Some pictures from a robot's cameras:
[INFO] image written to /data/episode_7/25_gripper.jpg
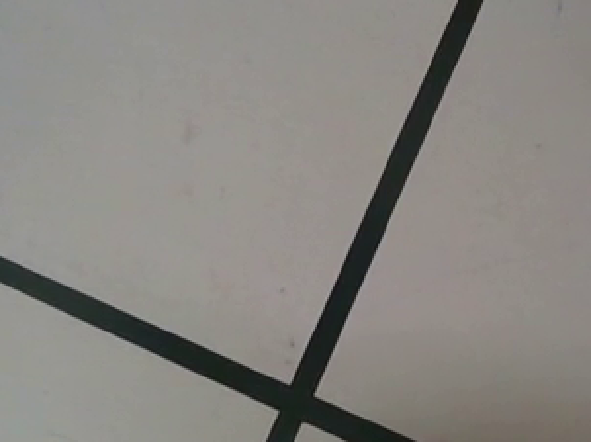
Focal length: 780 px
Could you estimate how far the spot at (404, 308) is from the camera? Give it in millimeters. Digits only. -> 110
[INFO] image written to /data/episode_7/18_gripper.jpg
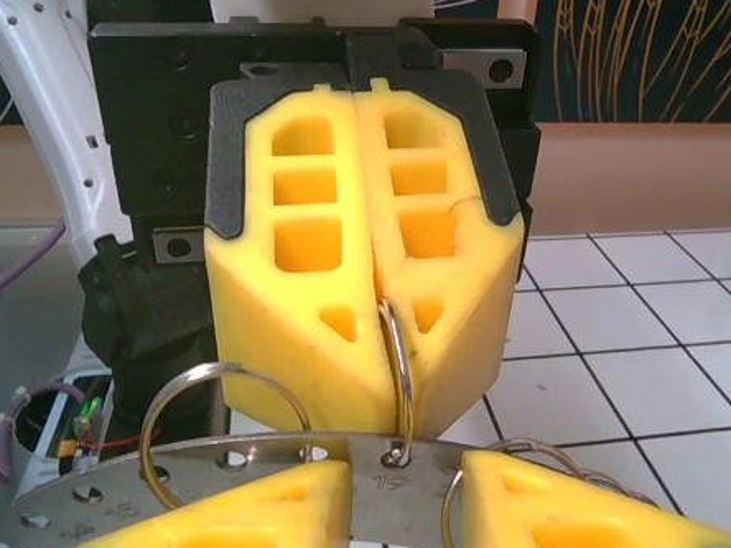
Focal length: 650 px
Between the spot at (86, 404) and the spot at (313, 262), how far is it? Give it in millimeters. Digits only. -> 453
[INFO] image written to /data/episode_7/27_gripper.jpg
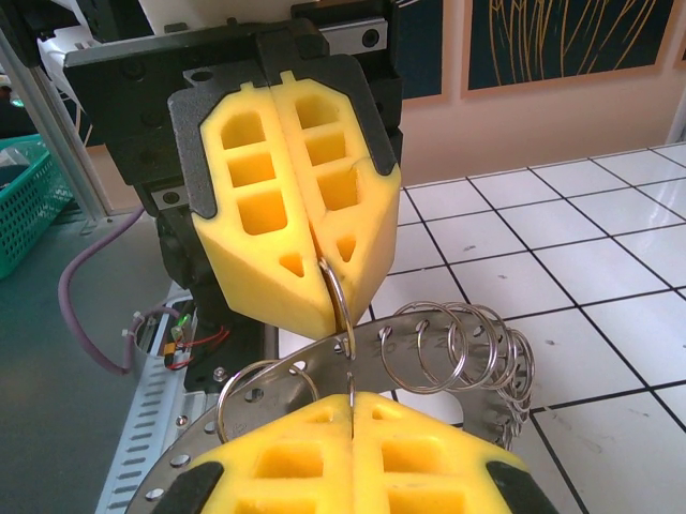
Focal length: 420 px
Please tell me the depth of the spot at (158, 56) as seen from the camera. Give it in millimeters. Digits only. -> 117
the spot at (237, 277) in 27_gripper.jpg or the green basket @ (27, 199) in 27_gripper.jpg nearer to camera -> spot at (237, 277) in 27_gripper.jpg
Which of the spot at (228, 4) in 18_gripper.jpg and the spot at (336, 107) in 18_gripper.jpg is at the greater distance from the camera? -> spot at (228, 4) in 18_gripper.jpg
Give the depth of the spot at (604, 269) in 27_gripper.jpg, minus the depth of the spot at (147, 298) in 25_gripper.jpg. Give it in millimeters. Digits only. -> 332
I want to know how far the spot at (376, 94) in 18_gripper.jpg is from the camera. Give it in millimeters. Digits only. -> 119
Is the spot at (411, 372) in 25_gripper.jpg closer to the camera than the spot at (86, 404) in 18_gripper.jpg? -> Yes.
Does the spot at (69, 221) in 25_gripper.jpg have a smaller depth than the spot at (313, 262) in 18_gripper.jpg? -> No.
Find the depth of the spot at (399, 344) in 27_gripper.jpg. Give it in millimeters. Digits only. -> 117
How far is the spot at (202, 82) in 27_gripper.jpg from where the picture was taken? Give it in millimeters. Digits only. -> 114
